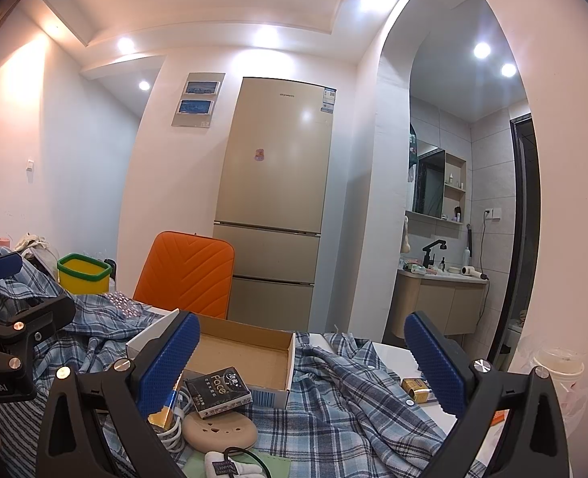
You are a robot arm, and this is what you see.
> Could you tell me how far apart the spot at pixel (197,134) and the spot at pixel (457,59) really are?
1980 millimeters
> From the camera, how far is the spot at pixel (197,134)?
1581 millimeters
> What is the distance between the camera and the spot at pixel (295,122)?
1145 millimeters
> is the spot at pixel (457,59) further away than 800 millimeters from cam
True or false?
true
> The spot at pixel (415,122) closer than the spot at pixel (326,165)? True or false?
false
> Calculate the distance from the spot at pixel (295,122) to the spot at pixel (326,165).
273 millimeters
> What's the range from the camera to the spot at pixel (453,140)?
1757 millimeters
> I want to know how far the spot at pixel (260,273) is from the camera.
1155 millimeters
